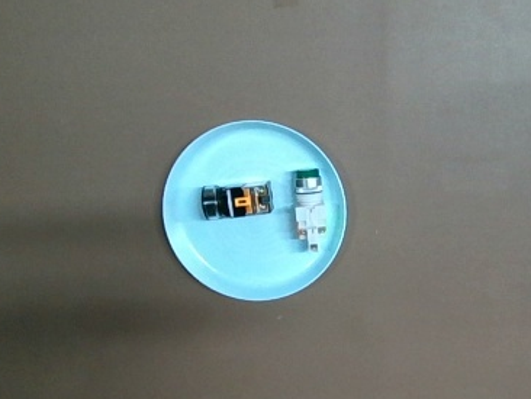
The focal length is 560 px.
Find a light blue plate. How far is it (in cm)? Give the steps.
Pixel: (250, 257)
Endpoints: (163, 210), (346, 210)
Apparent span = 346 - 163 = 183 px
Real span ≈ 18.6 cm
Distance from the camera = focal length * real span / apparent span = 560 * 18.6 / 183 = 56.9 cm
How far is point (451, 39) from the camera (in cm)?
54.8
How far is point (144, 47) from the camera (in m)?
0.542
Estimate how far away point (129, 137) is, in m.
0.564
